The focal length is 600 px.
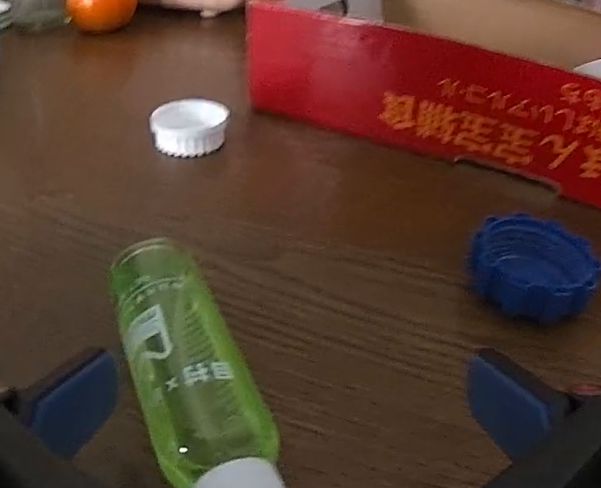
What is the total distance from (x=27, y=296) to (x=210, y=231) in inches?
3.24

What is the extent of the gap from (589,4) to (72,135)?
8.424 feet

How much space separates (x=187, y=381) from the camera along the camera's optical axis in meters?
0.144

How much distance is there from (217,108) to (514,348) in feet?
0.660

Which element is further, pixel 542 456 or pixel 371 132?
pixel 371 132

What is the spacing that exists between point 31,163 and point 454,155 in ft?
0.742

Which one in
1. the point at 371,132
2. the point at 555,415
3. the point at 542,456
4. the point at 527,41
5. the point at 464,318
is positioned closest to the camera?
the point at 542,456

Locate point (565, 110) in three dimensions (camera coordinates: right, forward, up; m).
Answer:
(0.130, 0.269, 0.064)

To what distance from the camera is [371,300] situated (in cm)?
22.5

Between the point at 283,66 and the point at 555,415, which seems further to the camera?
the point at 283,66

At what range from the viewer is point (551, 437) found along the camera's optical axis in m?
0.076

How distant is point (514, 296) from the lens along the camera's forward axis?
208mm

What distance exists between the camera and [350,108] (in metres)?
0.327

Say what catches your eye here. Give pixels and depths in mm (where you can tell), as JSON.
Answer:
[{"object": "blue cap", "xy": [535, 264]}, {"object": "green bottle", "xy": [191, 365]}, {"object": "white cap", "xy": [187, 127], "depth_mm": 305}, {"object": "red box", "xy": [496, 108], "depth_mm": 287}]

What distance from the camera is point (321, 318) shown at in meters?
0.216

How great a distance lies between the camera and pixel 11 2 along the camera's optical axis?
0.486 m

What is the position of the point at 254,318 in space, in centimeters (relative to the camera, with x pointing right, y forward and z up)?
(-1.7, 21.4, -2.7)

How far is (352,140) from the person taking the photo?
332mm
